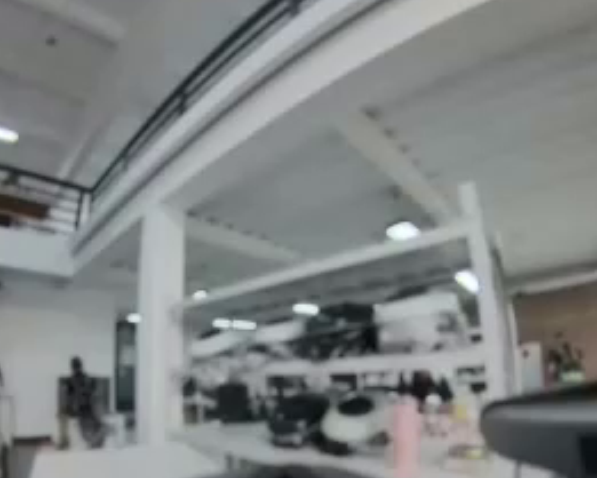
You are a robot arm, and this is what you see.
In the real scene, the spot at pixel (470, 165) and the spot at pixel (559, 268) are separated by 12 ft, point to point.
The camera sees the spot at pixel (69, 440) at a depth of 12 ft.
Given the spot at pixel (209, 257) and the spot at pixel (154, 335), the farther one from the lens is the spot at pixel (209, 257).
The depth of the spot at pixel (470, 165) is 8 ft.
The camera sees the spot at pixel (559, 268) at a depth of 16 ft.
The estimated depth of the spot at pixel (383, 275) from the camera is 5 ft.
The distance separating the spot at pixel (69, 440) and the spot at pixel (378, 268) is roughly 17 ft.
